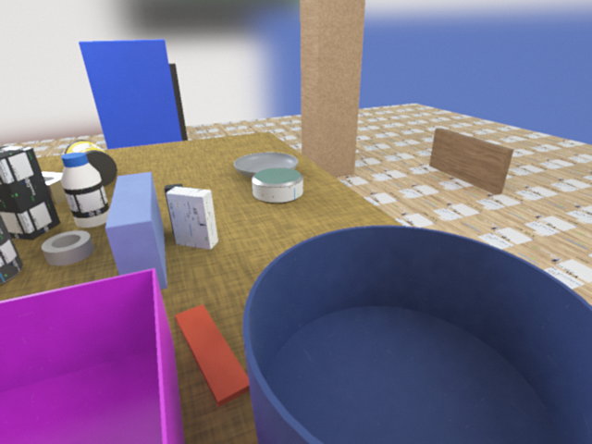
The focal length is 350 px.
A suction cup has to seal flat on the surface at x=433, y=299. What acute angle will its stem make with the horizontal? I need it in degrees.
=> 1
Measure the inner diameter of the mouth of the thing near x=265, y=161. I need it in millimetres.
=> 122
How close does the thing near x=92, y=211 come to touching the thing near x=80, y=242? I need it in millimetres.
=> 45
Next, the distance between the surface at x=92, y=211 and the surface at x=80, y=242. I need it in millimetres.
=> 83
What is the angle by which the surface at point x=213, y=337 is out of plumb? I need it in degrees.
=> 90
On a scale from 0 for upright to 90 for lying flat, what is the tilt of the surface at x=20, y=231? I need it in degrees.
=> 0
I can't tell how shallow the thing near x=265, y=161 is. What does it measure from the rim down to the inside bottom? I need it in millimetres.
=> 20
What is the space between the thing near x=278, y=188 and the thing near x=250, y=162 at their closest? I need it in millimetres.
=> 8
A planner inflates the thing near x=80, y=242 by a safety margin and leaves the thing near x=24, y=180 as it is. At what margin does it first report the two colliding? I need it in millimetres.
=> 53
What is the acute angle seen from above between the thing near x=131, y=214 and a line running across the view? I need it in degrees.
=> 70
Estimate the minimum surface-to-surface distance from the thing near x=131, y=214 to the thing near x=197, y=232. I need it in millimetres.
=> 15
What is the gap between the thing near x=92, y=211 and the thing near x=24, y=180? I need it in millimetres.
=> 21
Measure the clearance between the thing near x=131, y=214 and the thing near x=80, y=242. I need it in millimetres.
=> 45
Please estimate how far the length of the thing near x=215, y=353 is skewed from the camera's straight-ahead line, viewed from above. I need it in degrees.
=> 32
